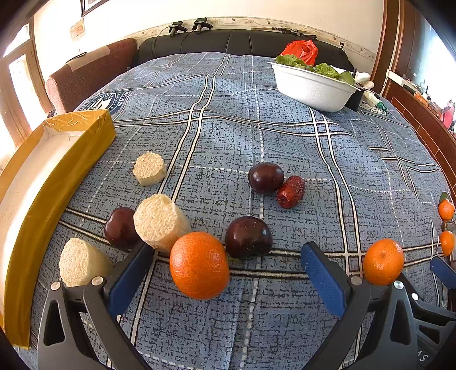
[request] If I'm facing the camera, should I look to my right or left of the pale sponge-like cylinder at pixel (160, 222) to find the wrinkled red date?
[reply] Left.
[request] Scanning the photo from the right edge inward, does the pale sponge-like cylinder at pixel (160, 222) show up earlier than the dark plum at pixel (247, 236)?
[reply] No.
